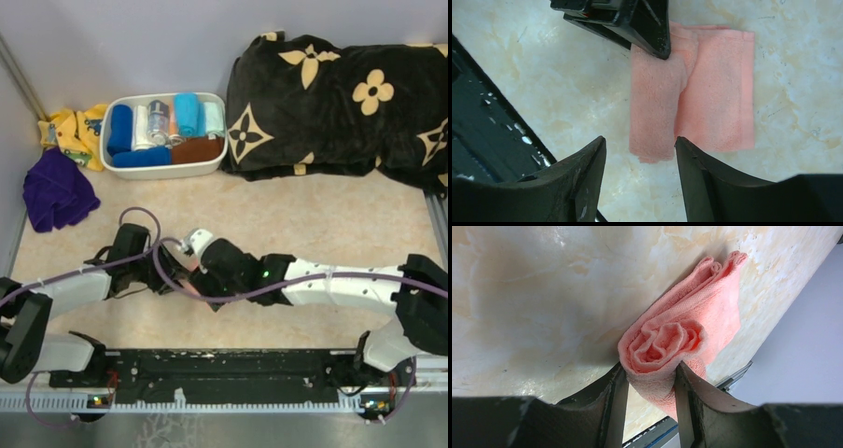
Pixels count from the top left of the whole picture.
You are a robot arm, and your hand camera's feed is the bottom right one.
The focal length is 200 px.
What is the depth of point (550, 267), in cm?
7.7
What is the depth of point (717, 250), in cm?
15.0
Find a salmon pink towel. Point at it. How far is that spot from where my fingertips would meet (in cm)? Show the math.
Where the fingertips would meet: at (650, 362), depth ≈ 14.9 cm
Salmon pink towel: at (674, 337), depth ≈ 12.9 cm
Ahead = object depth − fingertip depth = 12.9 − 14.9 = -2.0 cm
Right of the fingertips ≈ 1.5 cm
Down from the fingertips ≈ -1.9 cm
Straight-line distance = √(ahead² + right² + down²) = √((-2.0)² + 1.5² + (-1.9)²) = 3.1 cm
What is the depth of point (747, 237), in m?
0.17
